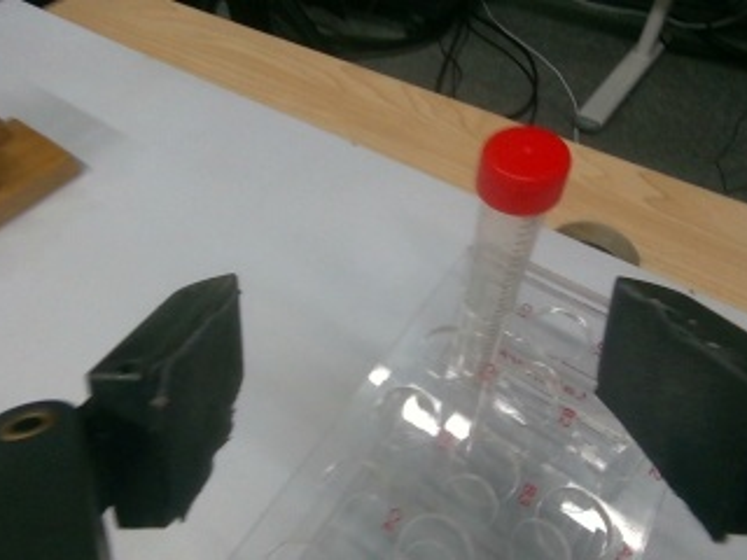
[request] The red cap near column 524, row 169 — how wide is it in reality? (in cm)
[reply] 1.9cm wide.
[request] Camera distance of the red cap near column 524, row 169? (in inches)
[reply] 4.4in or so.
